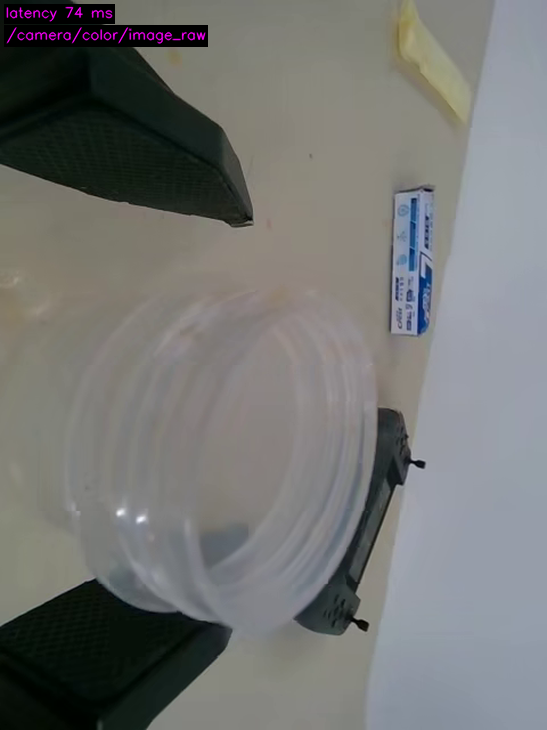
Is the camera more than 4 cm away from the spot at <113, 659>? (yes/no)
yes
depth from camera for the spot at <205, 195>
about 8.3 cm
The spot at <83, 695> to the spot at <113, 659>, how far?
about 0.7 cm
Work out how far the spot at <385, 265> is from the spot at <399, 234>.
about 3.8 cm
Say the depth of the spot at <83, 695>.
about 6.2 cm
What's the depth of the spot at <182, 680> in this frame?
about 7.3 cm
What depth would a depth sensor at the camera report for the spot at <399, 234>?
about 50.3 cm
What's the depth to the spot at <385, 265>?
about 50.2 cm
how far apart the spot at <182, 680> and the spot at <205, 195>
about 8.3 cm
